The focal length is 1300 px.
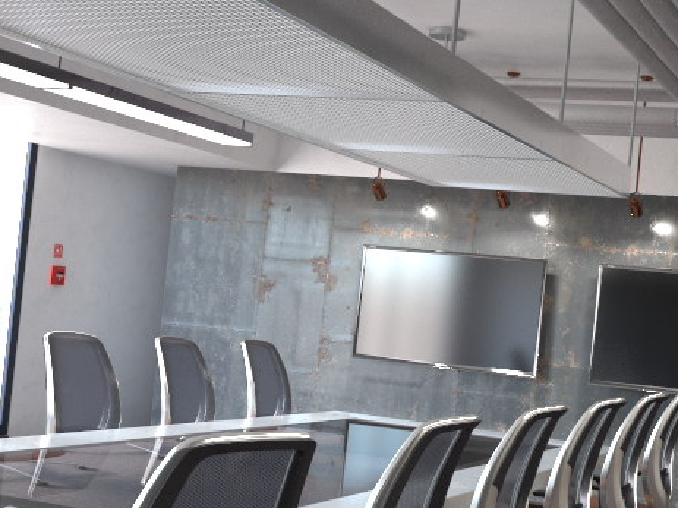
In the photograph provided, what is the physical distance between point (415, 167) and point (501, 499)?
3.64 meters

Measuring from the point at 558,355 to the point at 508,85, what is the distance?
233cm

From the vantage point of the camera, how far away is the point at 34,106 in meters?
8.80

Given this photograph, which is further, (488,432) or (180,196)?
(180,196)

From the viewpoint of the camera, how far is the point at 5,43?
8.30 meters

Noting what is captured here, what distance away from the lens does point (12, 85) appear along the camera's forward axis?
27.5 ft

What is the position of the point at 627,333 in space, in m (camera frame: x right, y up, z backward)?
(2.24, -0.62, -9.95)

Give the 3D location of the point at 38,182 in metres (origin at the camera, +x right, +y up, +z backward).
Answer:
(-2.59, 0.62, -11.60)

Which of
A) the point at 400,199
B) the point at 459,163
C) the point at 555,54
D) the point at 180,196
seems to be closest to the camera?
the point at 459,163

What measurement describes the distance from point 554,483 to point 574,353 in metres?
5.19

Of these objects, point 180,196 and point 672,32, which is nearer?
point 672,32

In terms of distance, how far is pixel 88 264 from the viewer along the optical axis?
40.4ft

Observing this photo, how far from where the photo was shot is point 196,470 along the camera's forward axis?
2684 mm

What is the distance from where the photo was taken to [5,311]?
1138cm

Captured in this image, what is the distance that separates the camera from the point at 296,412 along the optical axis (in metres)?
11.3

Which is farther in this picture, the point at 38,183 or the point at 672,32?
the point at 38,183

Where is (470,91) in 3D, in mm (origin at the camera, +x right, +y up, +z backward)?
(553, 680, -5422)

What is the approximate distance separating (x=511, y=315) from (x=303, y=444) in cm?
774

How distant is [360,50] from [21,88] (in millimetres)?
4549

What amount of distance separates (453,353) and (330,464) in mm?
5049

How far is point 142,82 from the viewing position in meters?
5.65

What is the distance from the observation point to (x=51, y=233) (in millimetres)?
11809

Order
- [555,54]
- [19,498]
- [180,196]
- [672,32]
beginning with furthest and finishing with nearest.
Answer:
[180,196] → [555,54] → [672,32] → [19,498]
